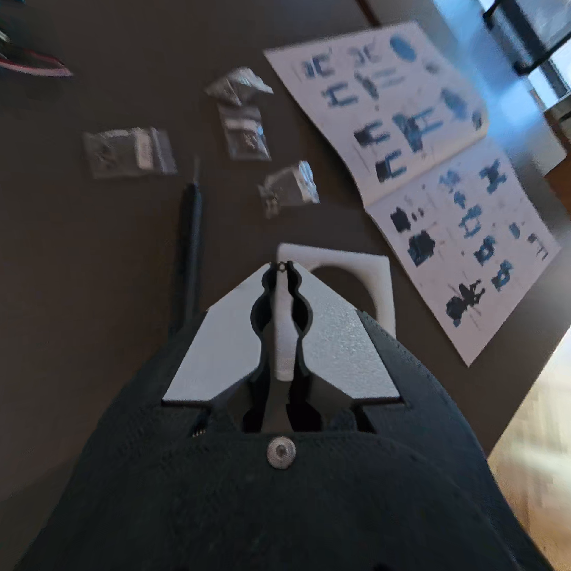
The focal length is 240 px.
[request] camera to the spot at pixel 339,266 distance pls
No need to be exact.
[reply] 24 centimetres
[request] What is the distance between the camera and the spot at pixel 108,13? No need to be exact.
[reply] 22 centimetres
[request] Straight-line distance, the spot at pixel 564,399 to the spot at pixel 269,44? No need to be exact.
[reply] 289 centimetres
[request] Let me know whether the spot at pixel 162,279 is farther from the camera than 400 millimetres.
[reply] No
